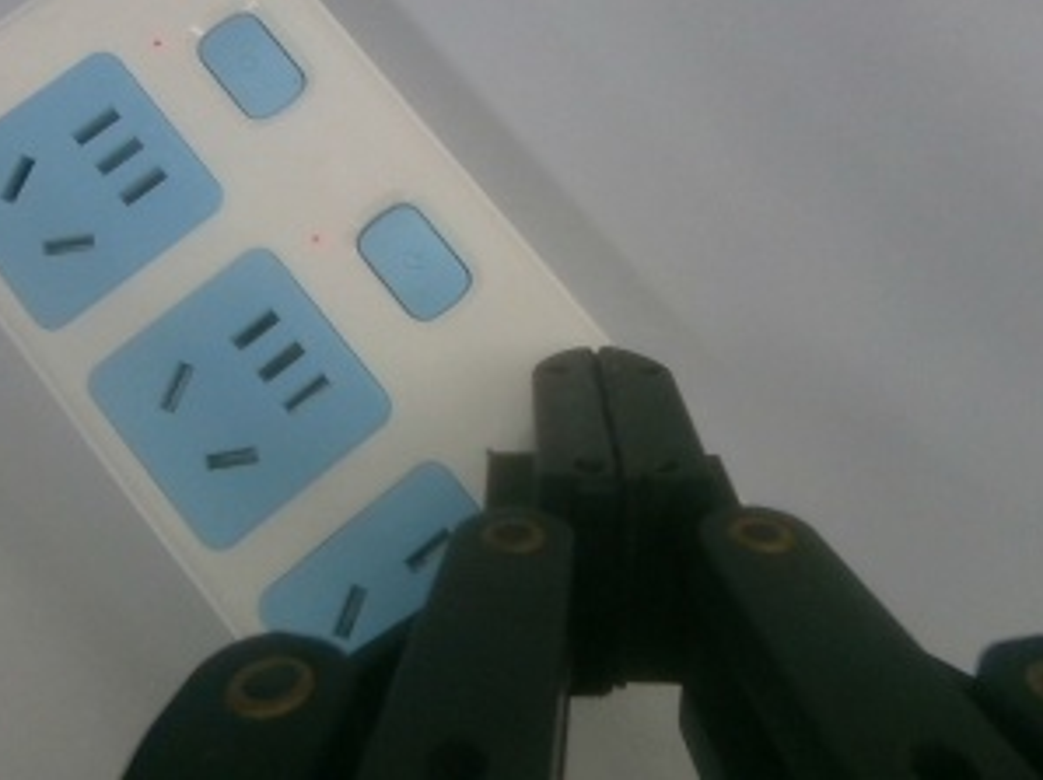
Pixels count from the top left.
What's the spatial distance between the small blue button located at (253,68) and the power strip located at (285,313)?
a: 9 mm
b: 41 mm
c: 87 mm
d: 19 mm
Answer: b
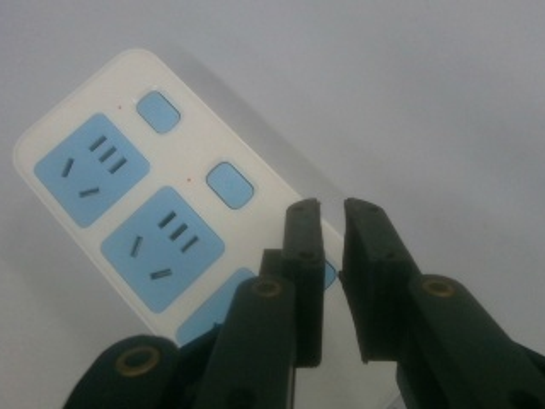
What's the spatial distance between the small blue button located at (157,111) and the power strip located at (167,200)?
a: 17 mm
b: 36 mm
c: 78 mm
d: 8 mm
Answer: b
